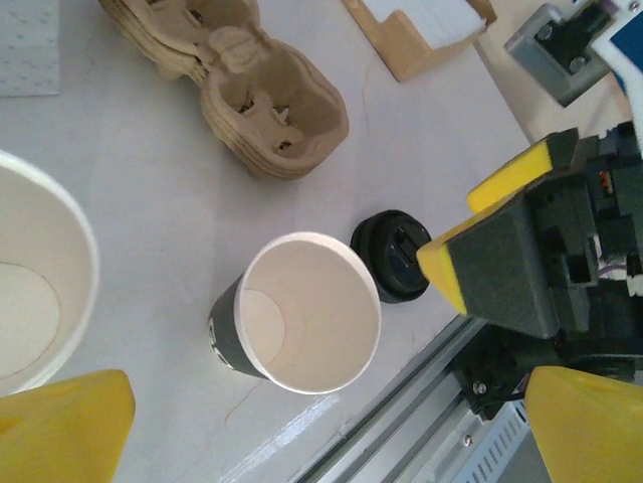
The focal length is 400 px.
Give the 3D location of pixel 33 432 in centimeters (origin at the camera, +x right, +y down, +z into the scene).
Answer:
(-4.8, 3.2, 6.5)

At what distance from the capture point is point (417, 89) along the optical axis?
20.07 inches

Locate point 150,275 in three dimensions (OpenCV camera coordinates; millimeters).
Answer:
(-122, 24, 279)

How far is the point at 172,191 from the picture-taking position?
0.305m

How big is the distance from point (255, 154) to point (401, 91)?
28.2 cm

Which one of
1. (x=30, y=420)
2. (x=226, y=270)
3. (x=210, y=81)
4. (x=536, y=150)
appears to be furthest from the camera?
(x=226, y=270)

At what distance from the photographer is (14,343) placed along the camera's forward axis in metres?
0.203

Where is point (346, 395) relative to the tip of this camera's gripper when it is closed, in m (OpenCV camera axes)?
(0.019, 0.094, 0.235)

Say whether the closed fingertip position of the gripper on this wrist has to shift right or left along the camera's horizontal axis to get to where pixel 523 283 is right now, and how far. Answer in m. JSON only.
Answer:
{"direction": "right", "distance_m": 0.079}

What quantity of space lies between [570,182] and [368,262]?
224 millimetres

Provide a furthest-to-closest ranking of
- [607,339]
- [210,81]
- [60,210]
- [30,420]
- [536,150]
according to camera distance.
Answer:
[607,339] > [210,81] > [536,150] > [60,210] > [30,420]

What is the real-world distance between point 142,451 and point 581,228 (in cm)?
26.9

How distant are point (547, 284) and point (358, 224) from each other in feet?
0.786

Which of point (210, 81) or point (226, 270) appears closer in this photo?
point (210, 81)

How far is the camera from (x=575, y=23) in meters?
0.158

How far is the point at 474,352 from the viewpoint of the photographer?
16.05 inches

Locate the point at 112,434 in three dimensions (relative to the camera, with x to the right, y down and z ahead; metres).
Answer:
(-0.046, 0.043, 0.087)

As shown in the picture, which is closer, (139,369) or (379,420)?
(139,369)

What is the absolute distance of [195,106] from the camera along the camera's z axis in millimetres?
337

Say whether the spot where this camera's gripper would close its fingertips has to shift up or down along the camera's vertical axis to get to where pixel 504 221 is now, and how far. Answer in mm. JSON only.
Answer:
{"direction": "up", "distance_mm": 42}

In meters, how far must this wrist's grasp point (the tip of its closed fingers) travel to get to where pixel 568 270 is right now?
0.112

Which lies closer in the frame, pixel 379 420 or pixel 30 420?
pixel 30 420

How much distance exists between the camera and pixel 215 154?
0.333m

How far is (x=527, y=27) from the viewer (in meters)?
0.167

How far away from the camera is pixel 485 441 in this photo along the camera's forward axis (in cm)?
39.2

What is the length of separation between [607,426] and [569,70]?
0.152 metres

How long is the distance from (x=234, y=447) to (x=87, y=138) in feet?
0.800
